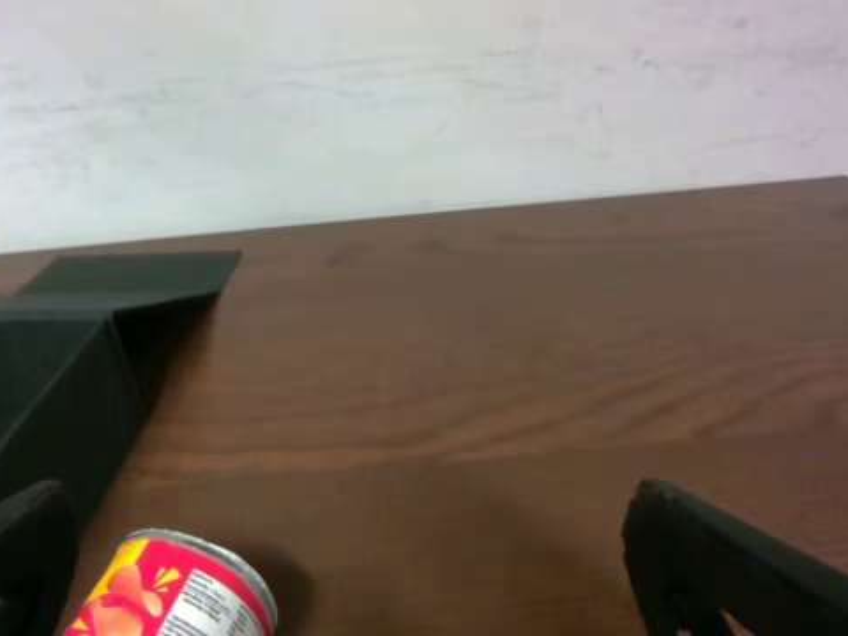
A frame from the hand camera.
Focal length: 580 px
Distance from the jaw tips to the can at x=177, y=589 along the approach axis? Approx. 2.5 inches.
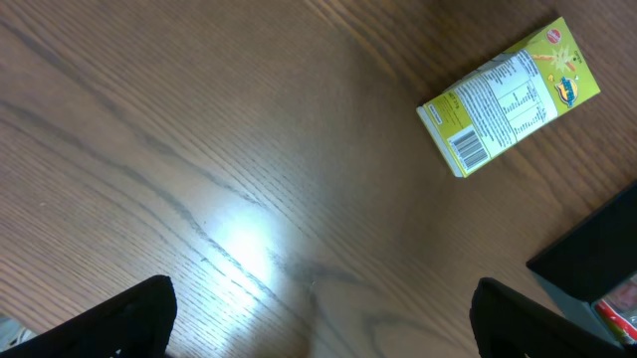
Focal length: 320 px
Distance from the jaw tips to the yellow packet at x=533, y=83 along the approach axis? Approx. 8.9 inches.
